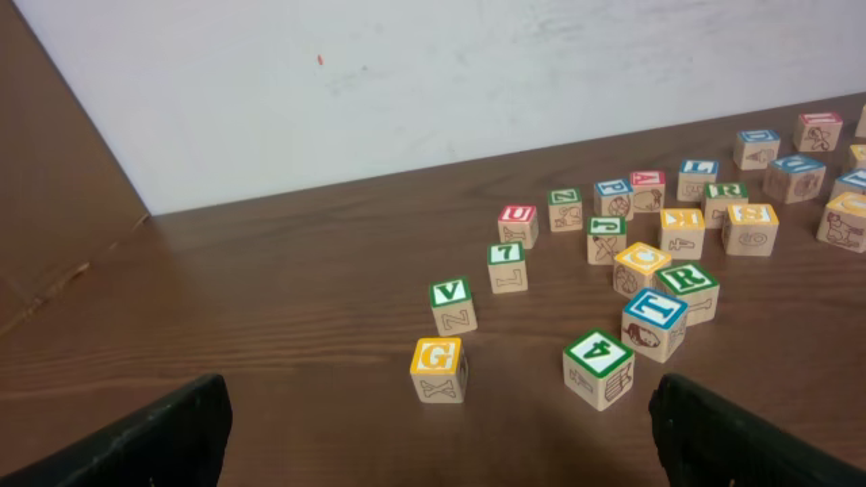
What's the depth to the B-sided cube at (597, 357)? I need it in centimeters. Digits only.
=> 25.6
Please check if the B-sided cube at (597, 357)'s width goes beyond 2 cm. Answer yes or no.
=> Yes.
